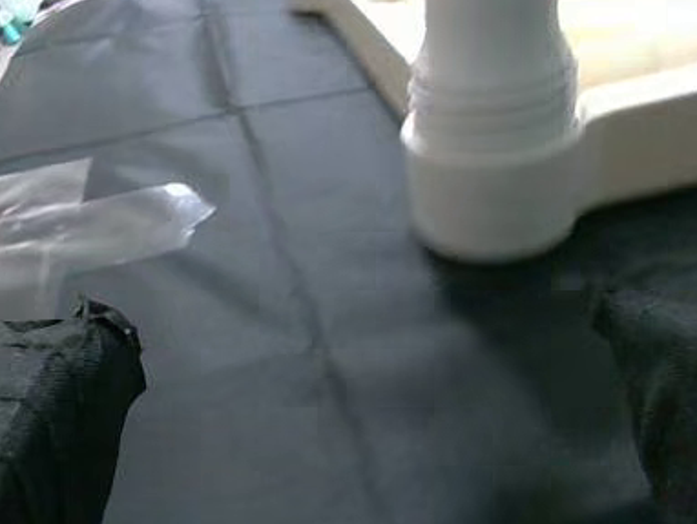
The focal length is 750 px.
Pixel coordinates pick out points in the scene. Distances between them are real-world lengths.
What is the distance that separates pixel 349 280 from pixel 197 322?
0.053 metres

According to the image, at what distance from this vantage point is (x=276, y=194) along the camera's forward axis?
31.4cm

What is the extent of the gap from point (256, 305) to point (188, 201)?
89 millimetres

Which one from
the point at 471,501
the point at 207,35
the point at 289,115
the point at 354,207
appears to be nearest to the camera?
the point at 471,501

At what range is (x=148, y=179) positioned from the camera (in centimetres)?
34.3

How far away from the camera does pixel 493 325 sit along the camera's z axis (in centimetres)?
22.1

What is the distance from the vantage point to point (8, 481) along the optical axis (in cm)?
6.6

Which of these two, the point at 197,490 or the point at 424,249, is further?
the point at 424,249

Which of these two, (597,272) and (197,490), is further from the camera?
(597,272)

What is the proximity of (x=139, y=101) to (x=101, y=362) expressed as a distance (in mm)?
373

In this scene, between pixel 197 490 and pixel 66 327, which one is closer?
pixel 66 327

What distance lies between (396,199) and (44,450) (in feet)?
0.764

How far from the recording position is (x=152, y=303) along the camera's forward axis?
0.259m

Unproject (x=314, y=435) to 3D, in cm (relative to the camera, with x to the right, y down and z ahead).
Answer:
(-0.9, 4.6, 19.5)

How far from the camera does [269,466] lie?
18.8cm

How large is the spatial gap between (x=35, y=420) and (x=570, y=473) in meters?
0.136

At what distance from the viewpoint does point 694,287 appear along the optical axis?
0.223 m

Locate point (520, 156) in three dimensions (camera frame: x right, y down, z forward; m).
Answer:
(0.054, -0.033, 0.235)

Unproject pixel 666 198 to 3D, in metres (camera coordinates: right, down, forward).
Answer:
(0.112, -0.022, 0.265)

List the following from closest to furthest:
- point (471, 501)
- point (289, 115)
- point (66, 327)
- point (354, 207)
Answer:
point (66, 327), point (471, 501), point (354, 207), point (289, 115)

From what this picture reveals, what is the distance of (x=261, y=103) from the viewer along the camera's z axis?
0.402m

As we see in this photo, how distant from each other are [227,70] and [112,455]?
39.1 centimetres

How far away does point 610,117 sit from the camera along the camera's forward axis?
9.81 inches
